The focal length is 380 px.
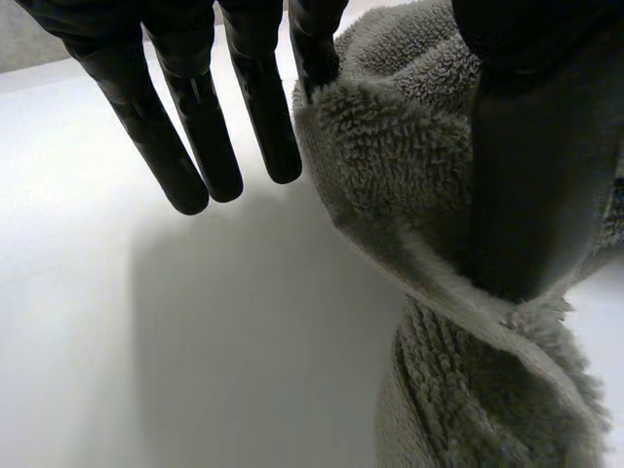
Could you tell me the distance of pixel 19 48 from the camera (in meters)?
0.551

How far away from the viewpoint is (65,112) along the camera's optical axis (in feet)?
1.157

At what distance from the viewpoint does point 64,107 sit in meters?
0.365

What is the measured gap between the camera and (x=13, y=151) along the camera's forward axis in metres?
0.303

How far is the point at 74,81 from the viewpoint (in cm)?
41.5

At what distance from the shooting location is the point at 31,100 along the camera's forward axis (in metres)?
0.389

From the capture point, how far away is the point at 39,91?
410 mm

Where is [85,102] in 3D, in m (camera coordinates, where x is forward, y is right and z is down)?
(0.368, -0.221, -0.130)

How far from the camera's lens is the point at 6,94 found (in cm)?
41.7

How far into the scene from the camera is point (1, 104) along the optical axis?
1.273 feet
